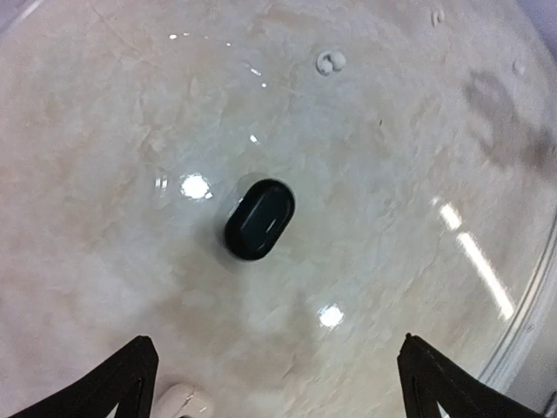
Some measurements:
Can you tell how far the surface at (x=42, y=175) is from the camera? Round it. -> 20 centimeters
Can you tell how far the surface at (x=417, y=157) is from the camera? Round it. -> 28 centimeters
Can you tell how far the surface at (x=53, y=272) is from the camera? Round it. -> 20 centimeters
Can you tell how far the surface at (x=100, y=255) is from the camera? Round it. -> 21 centimeters
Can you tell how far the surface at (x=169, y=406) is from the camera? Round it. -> 20 centimeters
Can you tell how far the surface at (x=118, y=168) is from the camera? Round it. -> 21 centimeters
